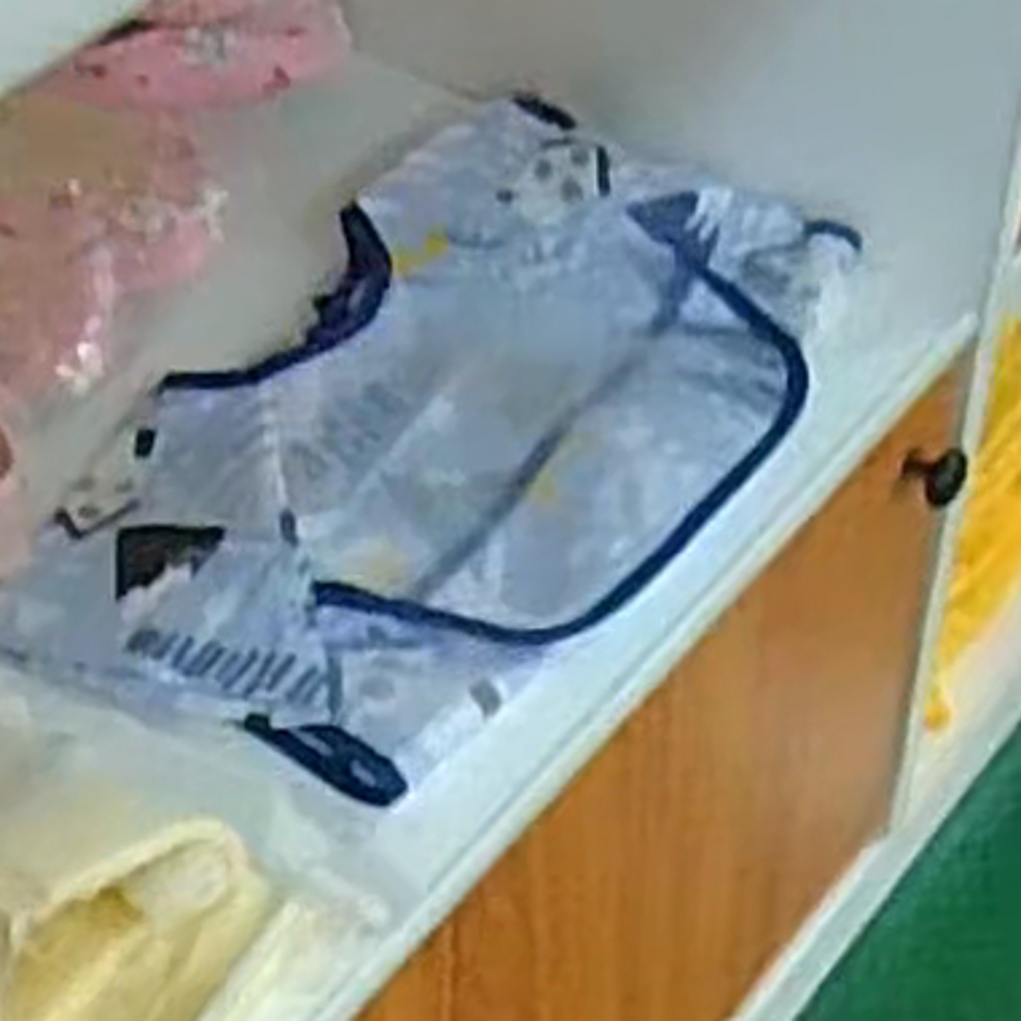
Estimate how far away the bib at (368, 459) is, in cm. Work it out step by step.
Opposite edges: (0, 642), (860, 239)
Actual span ~ 37.5 cm
Span in pixels = sqrt((860 - 0)**2 + (642 - 239)**2) = 950 px
Focal length ~ 1930 px
Depth = focal length * actual span / span in pixels = 1930 * 37.5 / 950 = 76.2 cm
